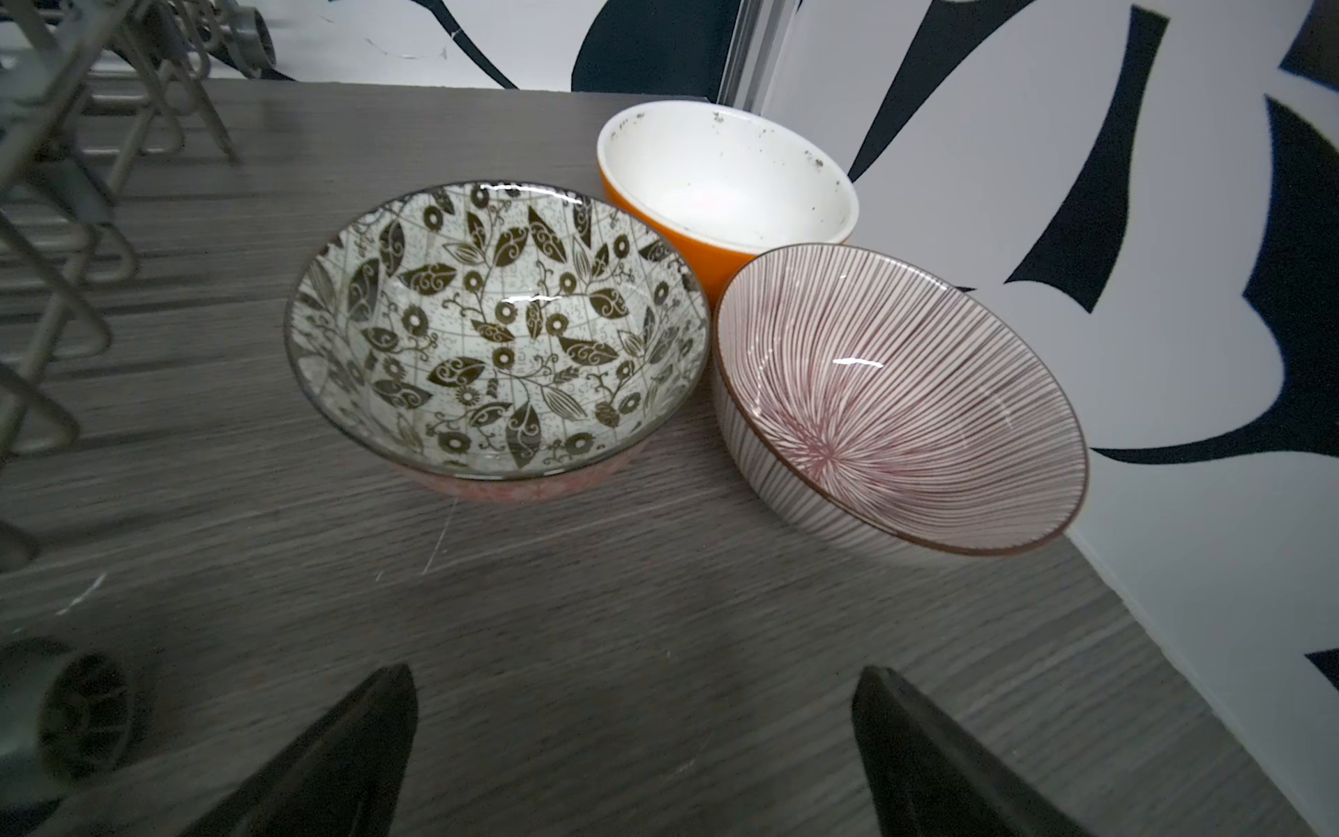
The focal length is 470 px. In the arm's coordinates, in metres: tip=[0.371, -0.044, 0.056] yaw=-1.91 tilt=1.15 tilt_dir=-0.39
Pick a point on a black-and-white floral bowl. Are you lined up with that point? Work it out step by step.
Black-and-white floral bowl: pixel (501, 333)
Spot straight below the gripper: (628, 727)
Gap right in the picture ≈ -0.057 m
Gap up in the picture ≈ 0.121 m
Picture right, in the arm's axes = (cos(yaw), sin(yaw)) = (cos(-1.91), sin(-1.91)) = (-0.333, -0.943)
Picture up, in the arm's axes = (-sin(yaw), cos(yaw)) = (0.943, -0.333)
Move = gap right × picture right + gap up × picture up = -0.057 × (-0.333, -0.943) + 0.121 × (0.943, -0.333) = (0.133, 0.013) m
New position = tip + move = (0.371, -0.044) + (0.133, 0.013) = (0.504, -0.031) m
Length of the move = √(0.133² + 0.013²) = 0.134 m
Lined up (within 0.02 m)? 0.134 ≥ 0.02, so no
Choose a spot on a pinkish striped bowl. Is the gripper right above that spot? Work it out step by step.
Pinkish striped bowl: pixel (890, 398)
Spot straight below the gripper: (628, 727)
Gap right in the picture ≈ 0.097 m
Gap up in the picture ≈ 0.103 m
Picture right, in the arm's axes = (cos(yaw), sin(yaw)) = (cos(-1.91), sin(-1.91)) = (-0.333, -0.943)
Picture up, in the arm's axes = (-sin(yaw), cos(yaw)) = (0.943, -0.333)
Move = gap right × picture right + gap up × picture up = 0.097 × (-0.333, -0.943) + 0.103 × (0.943, -0.333) = (0.065, -0.126) m
New position = tip + move = (0.371, -0.044) + (0.065, -0.126) = (0.436, -0.170) m
Length of the move = √(0.065² + (-0.126)²) = 0.142 m
Lined up (within 0.02 m)? 0.142 ≥ 0.02, so no
